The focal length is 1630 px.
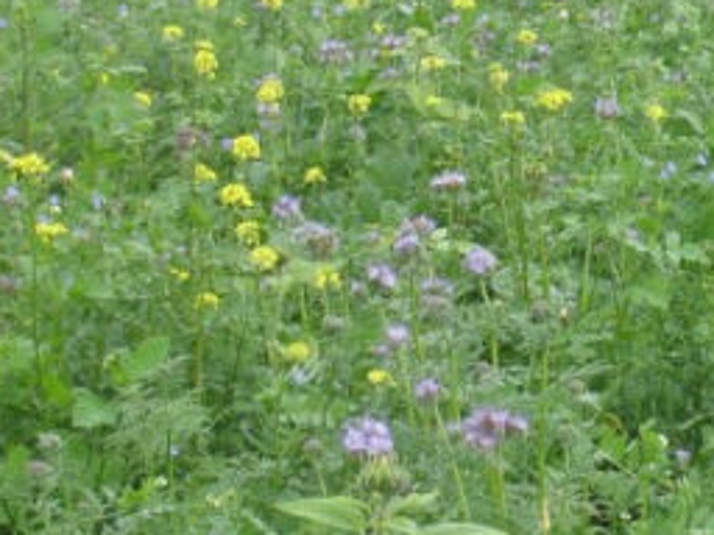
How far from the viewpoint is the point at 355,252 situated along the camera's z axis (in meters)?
4.13

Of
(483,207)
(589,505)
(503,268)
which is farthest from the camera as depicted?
(483,207)

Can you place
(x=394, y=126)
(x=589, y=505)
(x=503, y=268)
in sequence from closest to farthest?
1. (x=589, y=505)
2. (x=503, y=268)
3. (x=394, y=126)

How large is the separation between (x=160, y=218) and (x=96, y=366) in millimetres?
555

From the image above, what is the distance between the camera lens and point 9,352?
156 inches

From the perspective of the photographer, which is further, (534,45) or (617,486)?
(534,45)

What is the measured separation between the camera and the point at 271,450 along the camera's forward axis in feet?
11.6

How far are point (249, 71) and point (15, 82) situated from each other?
0.84 meters

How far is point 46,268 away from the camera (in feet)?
14.2

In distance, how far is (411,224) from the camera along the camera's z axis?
3.72 metres

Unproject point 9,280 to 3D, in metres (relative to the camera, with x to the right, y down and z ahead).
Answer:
(-0.83, 0.02, 4.19)

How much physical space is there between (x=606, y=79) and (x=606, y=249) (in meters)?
1.20

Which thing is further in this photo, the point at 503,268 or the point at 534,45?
the point at 534,45

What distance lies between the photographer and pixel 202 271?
4066 mm

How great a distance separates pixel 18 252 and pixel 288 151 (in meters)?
1.21

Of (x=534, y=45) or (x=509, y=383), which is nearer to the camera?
(x=509, y=383)

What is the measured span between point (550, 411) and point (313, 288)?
950 millimetres

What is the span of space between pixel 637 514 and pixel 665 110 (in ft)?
6.26

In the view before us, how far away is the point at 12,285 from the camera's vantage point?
13.6 ft

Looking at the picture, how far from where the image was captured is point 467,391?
3338mm

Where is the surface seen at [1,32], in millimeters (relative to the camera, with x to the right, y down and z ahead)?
(-1392, -945, 6779)

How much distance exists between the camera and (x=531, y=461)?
3.40m

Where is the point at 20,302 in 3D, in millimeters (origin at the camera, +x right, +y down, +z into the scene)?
(-818, 80, 4273)
